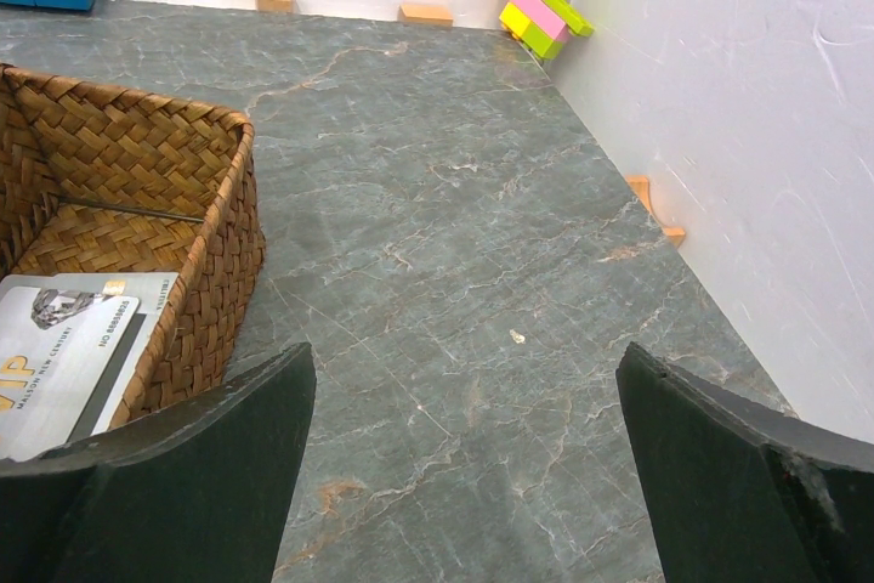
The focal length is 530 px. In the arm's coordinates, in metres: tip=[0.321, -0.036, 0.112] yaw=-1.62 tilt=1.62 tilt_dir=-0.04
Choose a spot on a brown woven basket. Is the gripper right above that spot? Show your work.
Brown woven basket: pixel (108, 187)
Going straight down, the gripper lands at: (415, 490)
Offset right in the image ≈ -0.175 m
Offset up in the image ≈ 0.135 m
Image right, in the arm's axes = (cos(yaw), sin(yaw)) = (cos(-1.62), sin(-1.62)) = (-0.049, -0.999)
Image up, in the arm's axes = (-sin(yaw), cos(yaw)) = (0.999, -0.049)
Move = offset right × image right + offset up × image up = -0.175 × (-0.049, -0.999) + 0.135 × (0.999, -0.049) = (0.143, 0.168) m
Target = tip + move = (0.321, -0.036) + (0.143, 0.168) = (0.464, 0.132) m
Distance to move = √(0.143² + 0.168²) = 0.221 m
Lined up (within 0.02 m)? 0.221 ≥ 0.02, so no
